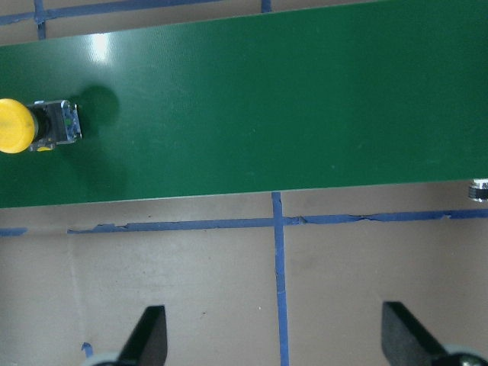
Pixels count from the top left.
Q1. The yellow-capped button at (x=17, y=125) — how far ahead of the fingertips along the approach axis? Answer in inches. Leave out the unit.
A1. 4.5

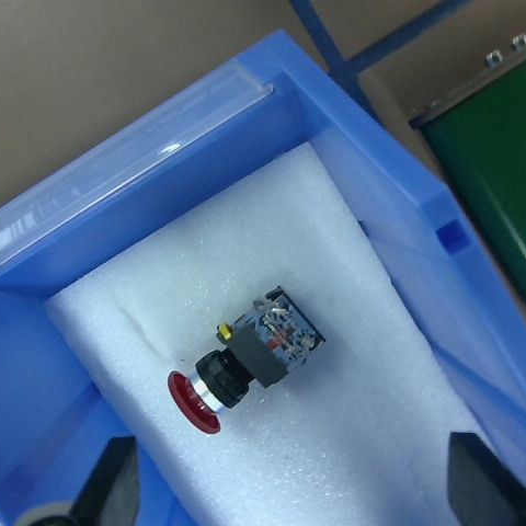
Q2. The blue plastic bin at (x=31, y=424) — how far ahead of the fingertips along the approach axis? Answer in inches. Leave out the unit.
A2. 2.3

